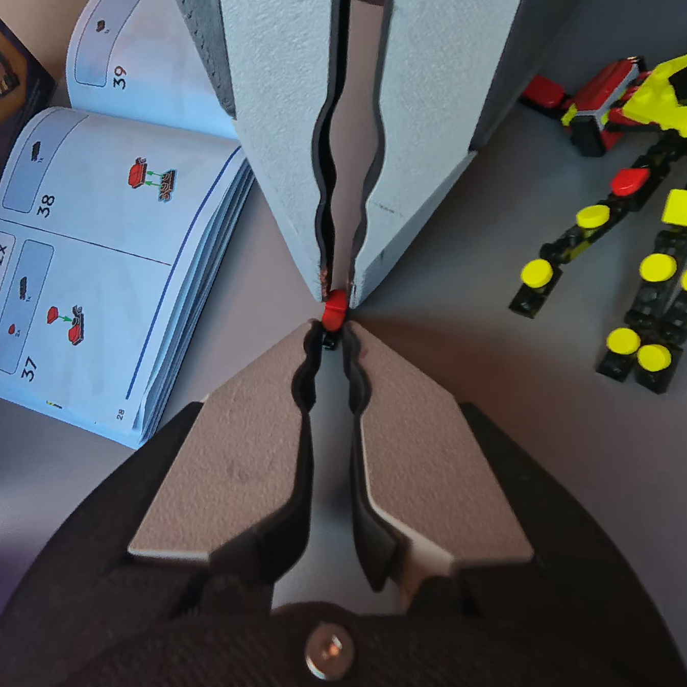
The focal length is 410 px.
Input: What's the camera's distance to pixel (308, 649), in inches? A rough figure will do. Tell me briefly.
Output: Pixel (308, 649) is at a depth of 2 in.
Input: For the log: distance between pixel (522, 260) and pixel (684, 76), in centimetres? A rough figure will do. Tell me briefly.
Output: Pixel (684, 76) lies at a distance from pixel (522, 260) of about 6 cm.
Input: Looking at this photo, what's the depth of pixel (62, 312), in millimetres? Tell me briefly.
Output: The depth of pixel (62, 312) is 161 mm.
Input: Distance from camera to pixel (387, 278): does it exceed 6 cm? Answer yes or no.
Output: Yes.
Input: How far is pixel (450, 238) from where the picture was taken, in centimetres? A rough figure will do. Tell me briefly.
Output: From where the picture was taken, pixel (450, 238) is about 16 cm away.
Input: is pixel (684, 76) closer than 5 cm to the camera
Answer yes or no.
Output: No.
